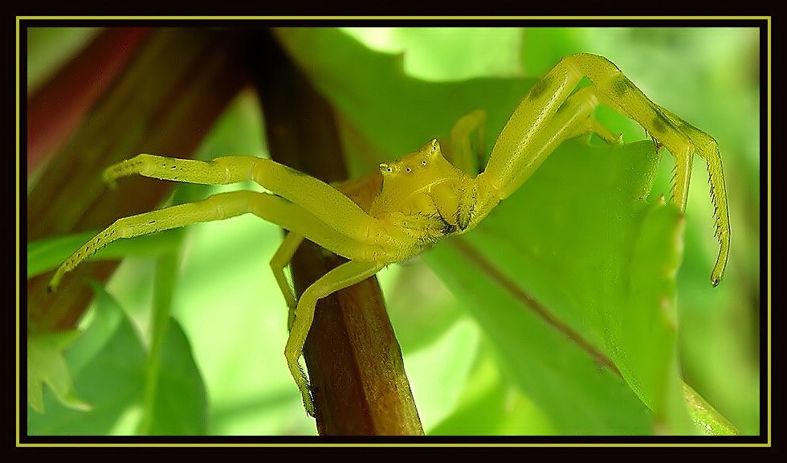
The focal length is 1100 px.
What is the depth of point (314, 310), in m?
0.04
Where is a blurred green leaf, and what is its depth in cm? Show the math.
Position in the image: (540, 244)
Endpoints: (324, 29), (691, 431)
Apparent size = √((691 − 324)² + (431 − 29)²) = 544 px
Real size ≈ 1.7 cm
Distance from the camera = focal length × real size / apparent size = 1100 × 1.7 / 544 = 3.4 cm
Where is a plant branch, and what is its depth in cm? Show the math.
Position in the image: (344, 314)
Endpoints: (267, 31), (376, 433)
Apparent size = √((376 − 267)² + (433 − 31)²) = 417 px
Real size ≈ 1.3 cm
Distance from the camera = focal length × real size / apparent size = 1100 × 1.3 / 417 = 3.4 cm
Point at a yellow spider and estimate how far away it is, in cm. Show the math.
Position in the image: (415, 189)
Endpoints: (54, 276), (709, 136)
Apparent size = √((709 − 54)² + (276 − 136)²) = 670 px
Real size ≈ 2.4 cm
Distance from the camera = focal length × real size / apparent size = 1100 × 2.4 / 670 = 3.9 cm
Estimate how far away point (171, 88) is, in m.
0.04
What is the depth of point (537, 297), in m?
0.04
